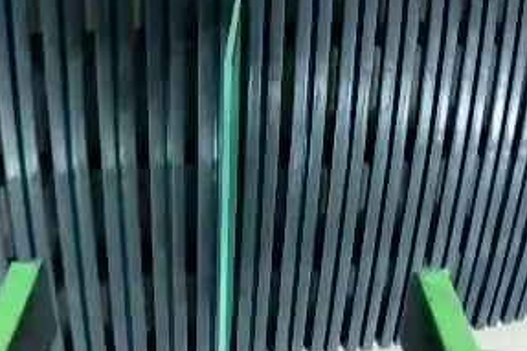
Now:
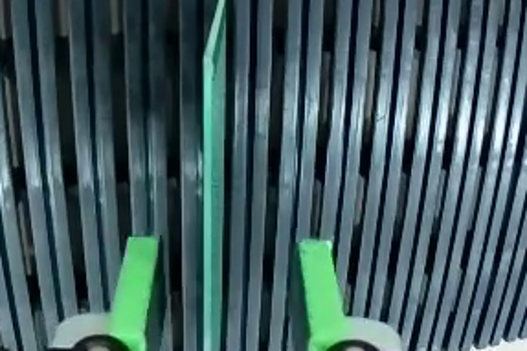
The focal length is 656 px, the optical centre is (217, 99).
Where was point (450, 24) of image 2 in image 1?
[451, 22]
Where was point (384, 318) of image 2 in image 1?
[387, 298]
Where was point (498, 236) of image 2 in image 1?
[495, 222]
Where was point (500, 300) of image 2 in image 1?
[497, 283]
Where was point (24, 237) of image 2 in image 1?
[50, 220]
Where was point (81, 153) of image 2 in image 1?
[105, 140]
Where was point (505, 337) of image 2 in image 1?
[502, 319]
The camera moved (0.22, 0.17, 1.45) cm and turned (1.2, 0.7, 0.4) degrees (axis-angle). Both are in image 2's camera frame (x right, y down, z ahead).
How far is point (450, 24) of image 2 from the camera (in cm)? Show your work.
In image 1: (451, 22)
Lens distortion: too large to triangulate
Estimated depth ≈ 20.2 cm
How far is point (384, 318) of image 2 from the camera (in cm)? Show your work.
In image 1: (387, 298)
Lens distortion: too large to triangulate
Estimated depth ≈ 23.9 cm
